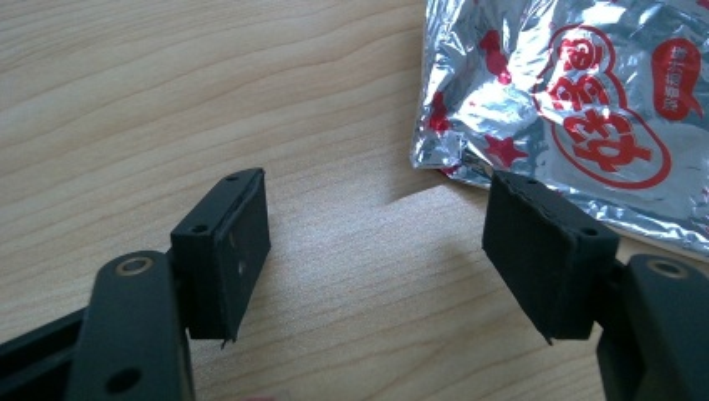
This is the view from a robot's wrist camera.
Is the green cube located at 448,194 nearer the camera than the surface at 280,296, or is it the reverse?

can't see any green cube

Depth reading at the surface at 4,266?

about 10.4 centimeters

Locate the foil packet with one point.

577,109

